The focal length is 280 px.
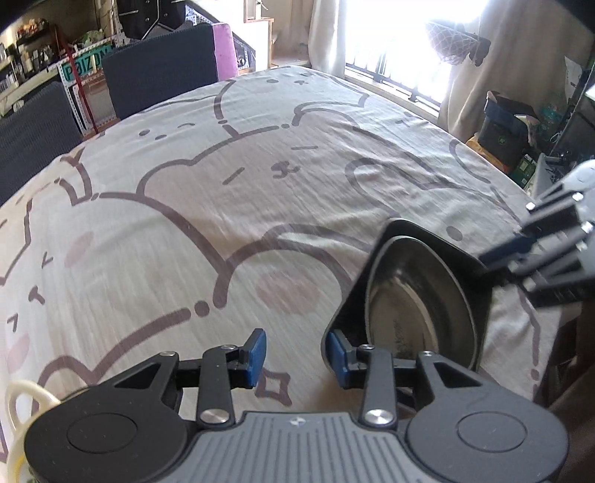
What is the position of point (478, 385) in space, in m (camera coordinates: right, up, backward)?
(0.058, -0.036, -0.069)

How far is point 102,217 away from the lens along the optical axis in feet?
0.89

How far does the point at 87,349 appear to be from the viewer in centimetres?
19.1

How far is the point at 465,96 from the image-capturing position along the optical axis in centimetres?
148.5

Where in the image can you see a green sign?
(87, 67)

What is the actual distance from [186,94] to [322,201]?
41.0 centimetres

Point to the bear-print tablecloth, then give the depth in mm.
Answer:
[231,208], 281 mm

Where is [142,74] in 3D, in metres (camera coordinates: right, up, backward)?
(-0.506, 0.650, -0.638)

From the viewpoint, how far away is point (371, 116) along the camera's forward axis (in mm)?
413

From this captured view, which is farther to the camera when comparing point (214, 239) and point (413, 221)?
point (413, 221)

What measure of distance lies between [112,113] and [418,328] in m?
2.14

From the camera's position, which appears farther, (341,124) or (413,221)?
(341,124)

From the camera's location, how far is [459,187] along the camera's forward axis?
32.7 cm

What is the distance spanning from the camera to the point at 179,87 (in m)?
0.77

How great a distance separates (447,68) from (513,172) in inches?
40.89

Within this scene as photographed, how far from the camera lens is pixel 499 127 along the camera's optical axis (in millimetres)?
1225

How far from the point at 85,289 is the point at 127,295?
5.7 centimetres

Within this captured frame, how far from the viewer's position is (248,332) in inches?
8.44

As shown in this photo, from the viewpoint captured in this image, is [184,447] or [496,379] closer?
[184,447]
